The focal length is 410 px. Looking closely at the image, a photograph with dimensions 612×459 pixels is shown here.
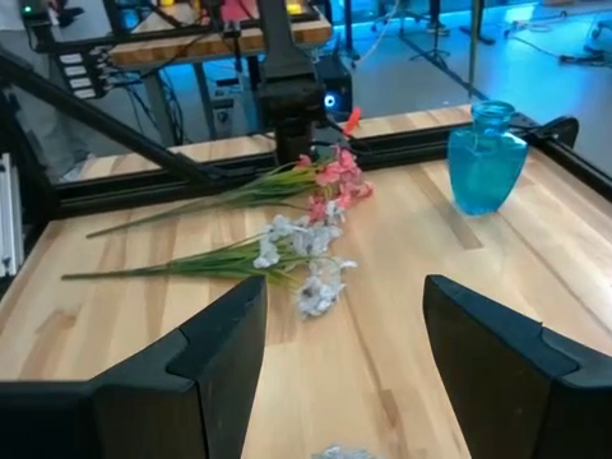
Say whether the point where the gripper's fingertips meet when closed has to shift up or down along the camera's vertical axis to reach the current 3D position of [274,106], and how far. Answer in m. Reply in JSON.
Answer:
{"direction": "up", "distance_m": 0.176}

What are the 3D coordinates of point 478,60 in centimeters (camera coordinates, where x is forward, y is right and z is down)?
(357.0, 152.2, -148.9)

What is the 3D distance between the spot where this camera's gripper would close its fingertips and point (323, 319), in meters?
0.295

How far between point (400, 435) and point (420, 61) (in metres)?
3.835

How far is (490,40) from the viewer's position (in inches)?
159.49

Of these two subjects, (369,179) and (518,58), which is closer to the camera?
(369,179)

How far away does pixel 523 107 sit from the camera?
2.738 m

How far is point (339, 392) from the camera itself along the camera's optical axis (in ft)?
1.098

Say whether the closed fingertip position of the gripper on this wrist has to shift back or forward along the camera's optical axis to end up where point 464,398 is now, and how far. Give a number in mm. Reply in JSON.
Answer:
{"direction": "back", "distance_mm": 23}

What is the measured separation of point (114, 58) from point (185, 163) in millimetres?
1163

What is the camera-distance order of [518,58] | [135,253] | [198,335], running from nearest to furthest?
1. [198,335]
2. [135,253]
3. [518,58]

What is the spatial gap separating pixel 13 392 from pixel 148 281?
45.7 centimetres

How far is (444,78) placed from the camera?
323.1cm

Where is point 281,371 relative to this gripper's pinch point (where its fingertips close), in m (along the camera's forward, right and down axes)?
(0.247, -0.034, 0.104)

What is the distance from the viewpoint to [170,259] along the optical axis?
1.612ft

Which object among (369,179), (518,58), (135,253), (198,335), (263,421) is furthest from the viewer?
(518,58)

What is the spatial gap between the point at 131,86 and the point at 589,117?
2.635 m

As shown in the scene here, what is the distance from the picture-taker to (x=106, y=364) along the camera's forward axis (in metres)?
0.379

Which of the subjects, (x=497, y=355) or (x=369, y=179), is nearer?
(x=497, y=355)

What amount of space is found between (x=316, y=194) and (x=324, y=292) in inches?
6.63

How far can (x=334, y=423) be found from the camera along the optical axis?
0.314m

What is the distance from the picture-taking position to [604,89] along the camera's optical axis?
2849mm

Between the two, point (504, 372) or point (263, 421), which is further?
point (263, 421)

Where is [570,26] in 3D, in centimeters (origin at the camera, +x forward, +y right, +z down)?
(396.5, 262.0, -201.3)

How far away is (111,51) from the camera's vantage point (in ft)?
4.840

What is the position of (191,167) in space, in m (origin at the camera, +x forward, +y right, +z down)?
(0.576, -0.158, -0.086)

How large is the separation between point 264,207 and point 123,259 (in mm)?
187
